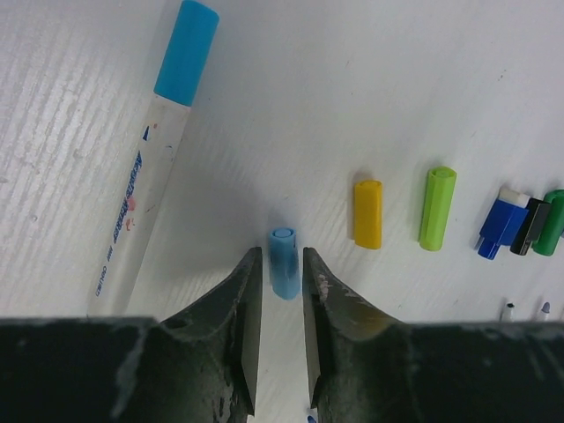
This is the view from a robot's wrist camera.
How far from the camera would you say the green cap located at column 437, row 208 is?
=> approx. 167 millimeters
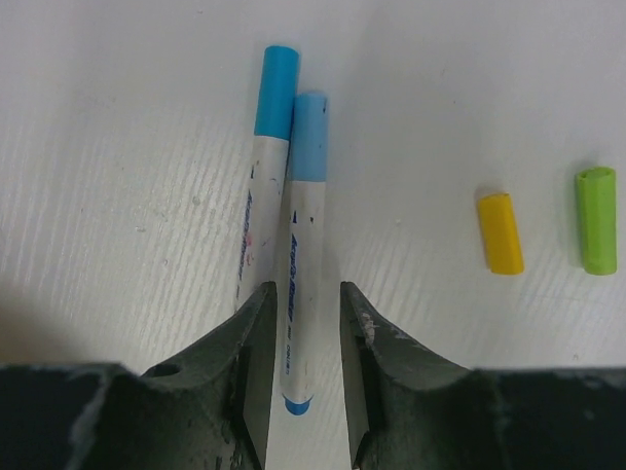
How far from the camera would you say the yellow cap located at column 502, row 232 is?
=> approx. 153 millimeters
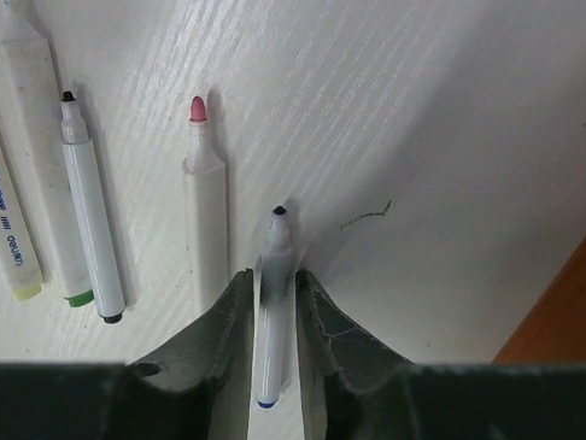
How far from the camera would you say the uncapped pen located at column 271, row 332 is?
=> approx. 158 millimeters
